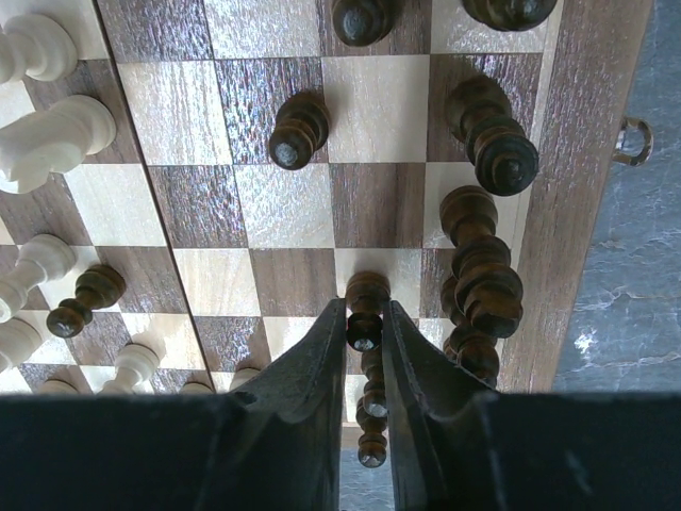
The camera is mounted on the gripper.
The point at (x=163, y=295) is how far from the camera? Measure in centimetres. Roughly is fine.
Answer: approximately 18 cm
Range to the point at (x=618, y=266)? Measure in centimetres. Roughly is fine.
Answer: approximately 18 cm
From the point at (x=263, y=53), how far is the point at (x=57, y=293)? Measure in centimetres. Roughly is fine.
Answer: approximately 13 cm
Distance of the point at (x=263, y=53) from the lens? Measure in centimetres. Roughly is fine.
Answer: approximately 13 cm
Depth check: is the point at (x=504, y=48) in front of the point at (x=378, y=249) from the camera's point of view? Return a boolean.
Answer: true
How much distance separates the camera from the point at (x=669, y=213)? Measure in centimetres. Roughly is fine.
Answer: approximately 16 cm
